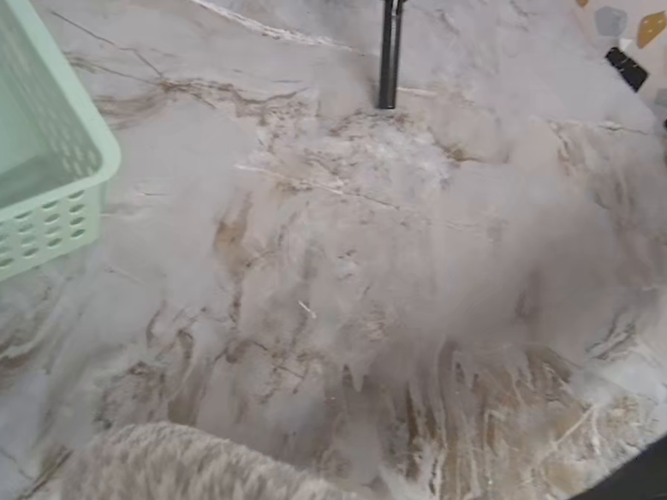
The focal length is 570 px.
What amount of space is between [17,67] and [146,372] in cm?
19.5

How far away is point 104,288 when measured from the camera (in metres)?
0.37

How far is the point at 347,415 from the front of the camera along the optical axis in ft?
1.28

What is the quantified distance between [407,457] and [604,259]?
0.28 m

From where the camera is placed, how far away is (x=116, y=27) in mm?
464

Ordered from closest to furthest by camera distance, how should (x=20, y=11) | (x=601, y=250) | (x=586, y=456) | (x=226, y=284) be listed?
(x=20, y=11) < (x=226, y=284) < (x=586, y=456) < (x=601, y=250)

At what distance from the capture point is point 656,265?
561 mm

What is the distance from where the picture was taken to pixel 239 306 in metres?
0.40

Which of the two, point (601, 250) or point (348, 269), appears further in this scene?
point (601, 250)

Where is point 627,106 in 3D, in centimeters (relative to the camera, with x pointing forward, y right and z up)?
(65.1, 32.0, 14.2)

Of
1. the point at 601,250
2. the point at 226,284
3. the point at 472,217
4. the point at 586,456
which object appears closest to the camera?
the point at 226,284

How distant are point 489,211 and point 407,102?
0.389ft

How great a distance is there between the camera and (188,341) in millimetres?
374

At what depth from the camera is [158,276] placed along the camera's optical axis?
0.39m

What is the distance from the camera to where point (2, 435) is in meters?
0.32

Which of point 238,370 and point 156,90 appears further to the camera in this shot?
point 156,90

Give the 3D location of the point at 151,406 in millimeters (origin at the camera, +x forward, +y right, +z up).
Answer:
(349, -113, -92)

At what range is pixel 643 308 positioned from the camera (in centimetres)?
53.1

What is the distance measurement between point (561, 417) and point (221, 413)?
269 mm

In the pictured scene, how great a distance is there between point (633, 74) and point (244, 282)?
1.897 ft

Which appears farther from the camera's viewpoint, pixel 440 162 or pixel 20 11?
pixel 440 162

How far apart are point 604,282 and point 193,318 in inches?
14.65

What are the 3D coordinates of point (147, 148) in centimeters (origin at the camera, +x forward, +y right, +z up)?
(42.6, -13.5, 6.6)
